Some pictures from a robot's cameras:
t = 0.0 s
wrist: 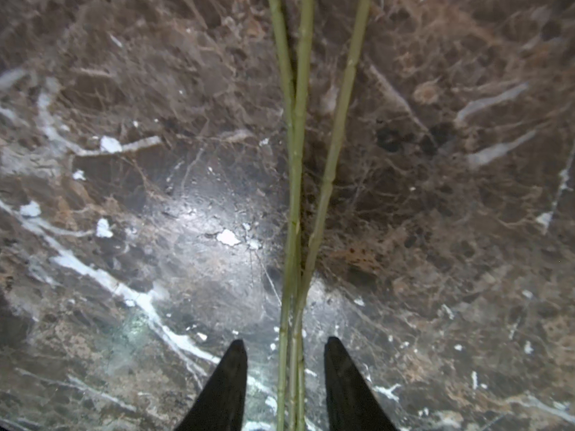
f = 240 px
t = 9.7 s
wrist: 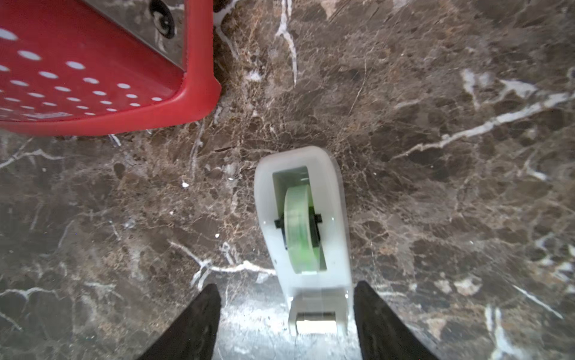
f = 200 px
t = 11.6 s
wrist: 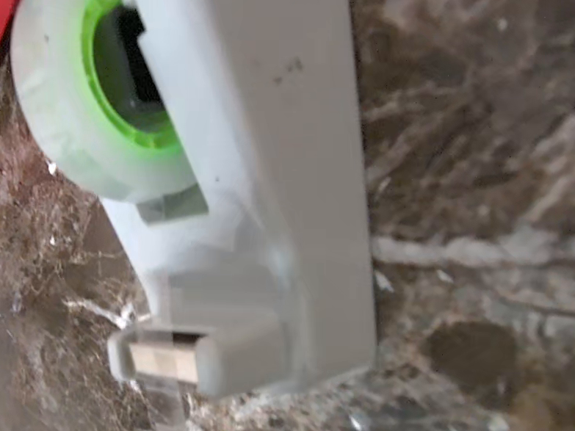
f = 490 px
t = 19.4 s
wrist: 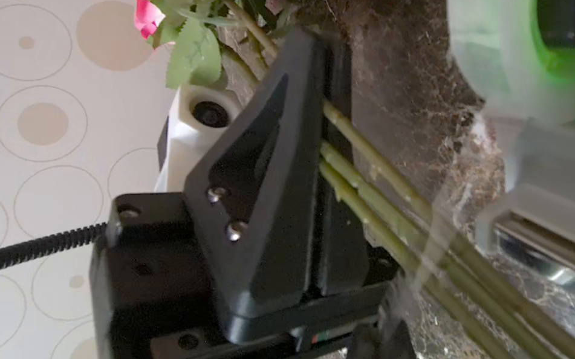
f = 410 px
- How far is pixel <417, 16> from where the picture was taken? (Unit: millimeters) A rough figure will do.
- 167 mm.
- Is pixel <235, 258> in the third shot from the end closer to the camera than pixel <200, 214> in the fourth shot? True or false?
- False.
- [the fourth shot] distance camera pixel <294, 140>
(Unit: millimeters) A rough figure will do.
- 128 mm.
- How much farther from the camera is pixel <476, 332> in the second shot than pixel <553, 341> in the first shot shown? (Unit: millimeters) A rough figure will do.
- 32 mm.
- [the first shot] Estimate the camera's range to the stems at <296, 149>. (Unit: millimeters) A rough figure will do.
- 97 mm.
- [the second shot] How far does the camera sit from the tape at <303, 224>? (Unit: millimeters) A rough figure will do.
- 112 mm.
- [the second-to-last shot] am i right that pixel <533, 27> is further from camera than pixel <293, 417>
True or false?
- False.
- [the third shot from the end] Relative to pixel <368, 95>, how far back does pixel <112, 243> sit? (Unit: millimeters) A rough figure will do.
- 67 mm.
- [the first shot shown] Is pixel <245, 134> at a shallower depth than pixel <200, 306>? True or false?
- True.
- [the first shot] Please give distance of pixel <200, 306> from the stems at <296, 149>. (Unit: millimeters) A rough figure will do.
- 89 mm.
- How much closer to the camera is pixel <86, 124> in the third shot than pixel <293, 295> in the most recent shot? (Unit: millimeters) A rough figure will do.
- 47 mm.
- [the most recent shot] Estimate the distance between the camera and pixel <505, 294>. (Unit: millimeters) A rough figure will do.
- 83 mm.
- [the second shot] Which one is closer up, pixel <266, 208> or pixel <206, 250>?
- Pixel <266, 208>.
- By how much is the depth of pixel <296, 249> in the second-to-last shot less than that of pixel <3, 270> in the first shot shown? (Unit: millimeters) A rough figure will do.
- 33 mm.
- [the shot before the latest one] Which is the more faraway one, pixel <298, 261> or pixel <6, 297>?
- Pixel <6, 297>.
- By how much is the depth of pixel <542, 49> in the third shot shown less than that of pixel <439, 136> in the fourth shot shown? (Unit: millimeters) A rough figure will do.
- 70 mm.
